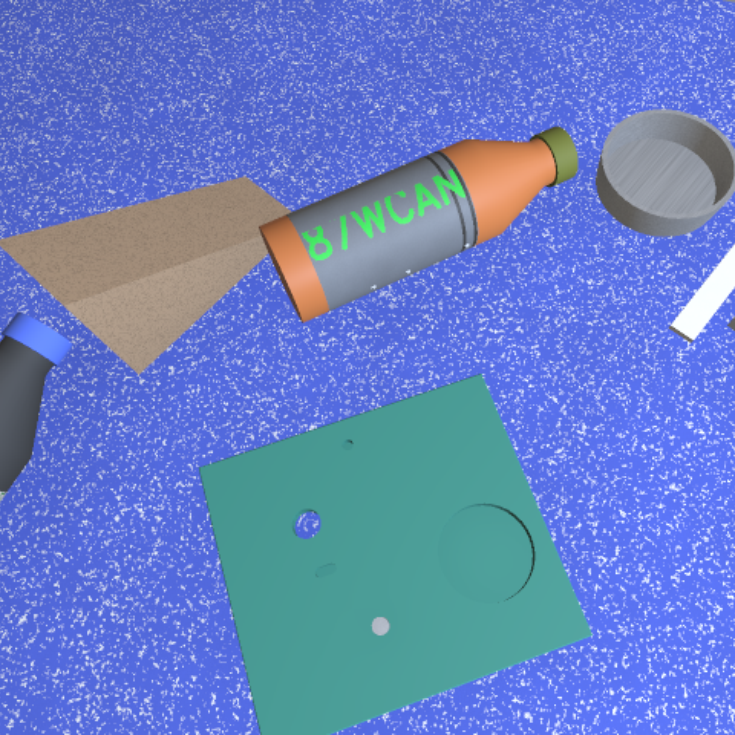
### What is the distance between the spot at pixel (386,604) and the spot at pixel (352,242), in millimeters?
172 mm

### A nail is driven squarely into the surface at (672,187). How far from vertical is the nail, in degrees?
0°

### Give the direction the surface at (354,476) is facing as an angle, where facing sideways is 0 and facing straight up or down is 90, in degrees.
90°

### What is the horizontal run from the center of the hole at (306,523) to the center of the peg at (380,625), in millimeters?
58 mm

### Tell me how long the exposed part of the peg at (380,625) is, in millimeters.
13 mm

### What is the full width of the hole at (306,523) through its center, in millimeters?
14 mm

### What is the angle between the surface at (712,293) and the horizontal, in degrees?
0°

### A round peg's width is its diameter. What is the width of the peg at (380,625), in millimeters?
7 mm

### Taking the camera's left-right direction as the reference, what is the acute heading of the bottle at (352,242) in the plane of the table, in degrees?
25°

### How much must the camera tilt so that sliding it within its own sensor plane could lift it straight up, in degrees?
68°

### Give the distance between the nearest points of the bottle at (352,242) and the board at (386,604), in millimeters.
55 mm

